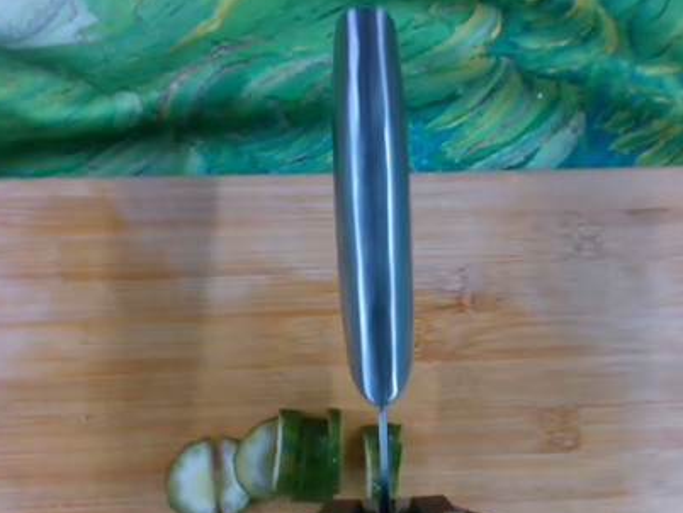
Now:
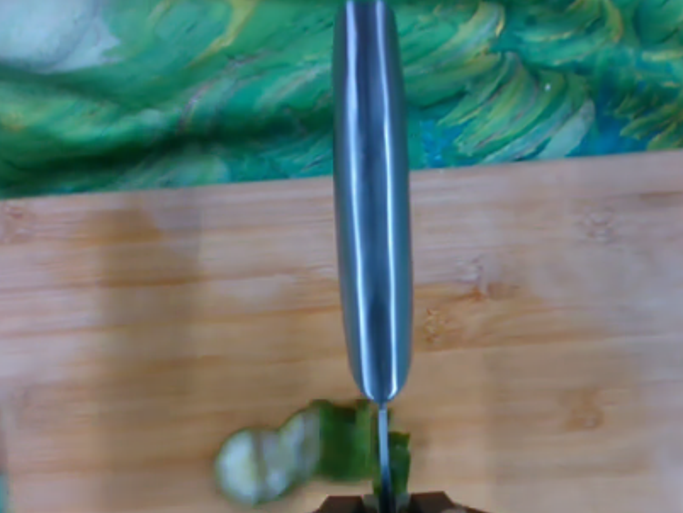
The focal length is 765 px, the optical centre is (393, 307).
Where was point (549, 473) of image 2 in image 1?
[526, 492]
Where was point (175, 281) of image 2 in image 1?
[141, 276]
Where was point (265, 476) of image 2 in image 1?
[223, 491]
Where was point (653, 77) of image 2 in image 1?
[645, 91]
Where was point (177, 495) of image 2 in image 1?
[131, 506]
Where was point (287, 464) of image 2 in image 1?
[248, 478]
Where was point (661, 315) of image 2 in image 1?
[645, 332]
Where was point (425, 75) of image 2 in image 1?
[418, 76]
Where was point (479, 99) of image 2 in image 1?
[471, 104]
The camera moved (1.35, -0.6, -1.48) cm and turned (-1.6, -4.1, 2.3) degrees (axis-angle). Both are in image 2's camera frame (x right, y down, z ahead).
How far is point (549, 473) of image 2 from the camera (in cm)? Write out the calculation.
In image 1: (526, 492)
Lens distortion: small
Corrected for the turn = (526, 492) rotated by (1.6, 4.1, -2.3) degrees = (589, 466)
Parallax in x = 589 − 549 = 40 px
Pixels from centre = 589 − 393 = 196 px
Depth = (focal length × move right − pixels from centre × move ahead) ÷ parallax = (765 × 1.35 − 196 × (-1.48)) ÷ 40 = (1032.75 − (-290.08)) ÷ 40 = 1322.83 ÷ 40 = 33.1 cm
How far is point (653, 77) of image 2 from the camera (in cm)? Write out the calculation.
In image 1: (645, 91)
Lens distortion: small
Corrected for the turn = (645, 91) rotated by (1.6, 4.1, -2.3) degrees = (700, 50)
Parallax in x = 700 − 653 = 47 px
Pixels from centre = 700 − 393 = 307 px
Depth = (focal length × move right − pixels from centre × move ahead) ÷ parallax = (765 × 1.35 − 307 × (-1.48)) ÷ 47 = (1032.75 − (-454.36)) ÷ 47 = 1487.11 ÷ 47 = 31.6 cm
